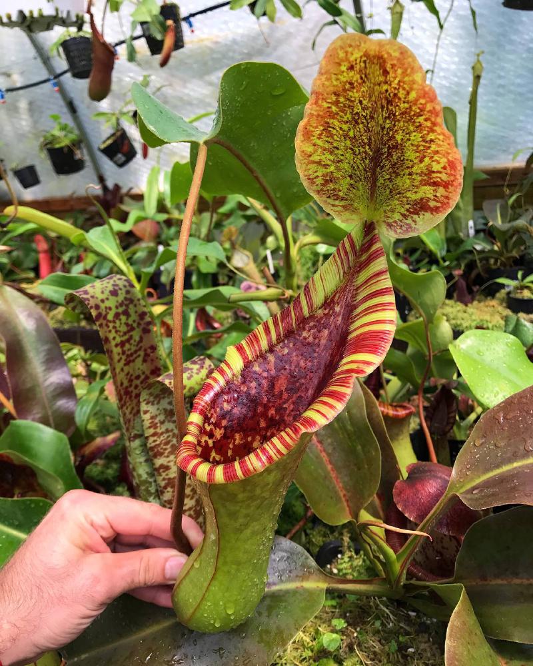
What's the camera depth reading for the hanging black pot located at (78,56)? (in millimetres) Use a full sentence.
The camera is separated from the hanging black pot located at (78,56) by 1425 mm.
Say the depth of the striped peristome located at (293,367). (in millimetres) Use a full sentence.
The striped peristome located at (293,367) has a depth from the camera of 389 mm.
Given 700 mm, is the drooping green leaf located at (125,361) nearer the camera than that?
yes
